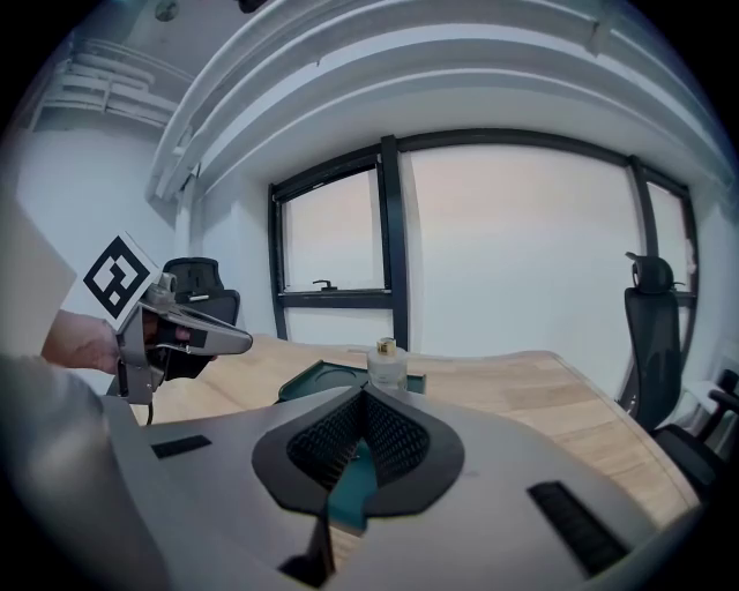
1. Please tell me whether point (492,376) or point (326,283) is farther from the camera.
Point (326,283).
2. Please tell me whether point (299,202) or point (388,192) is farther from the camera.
Point (299,202).
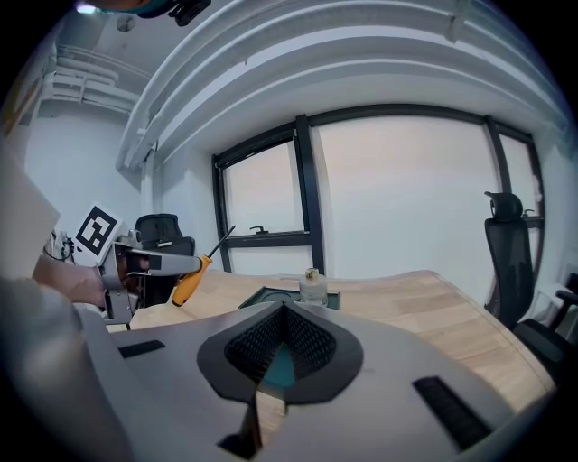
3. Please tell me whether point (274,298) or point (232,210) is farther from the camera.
Point (232,210).
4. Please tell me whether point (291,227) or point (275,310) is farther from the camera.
Point (291,227).
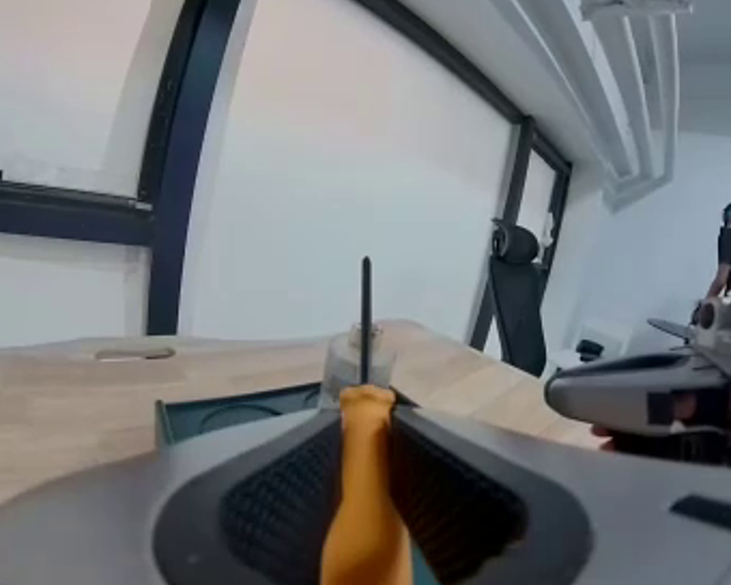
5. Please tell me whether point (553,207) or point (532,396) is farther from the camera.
Point (553,207).
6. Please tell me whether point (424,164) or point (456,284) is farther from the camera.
Point (456,284).
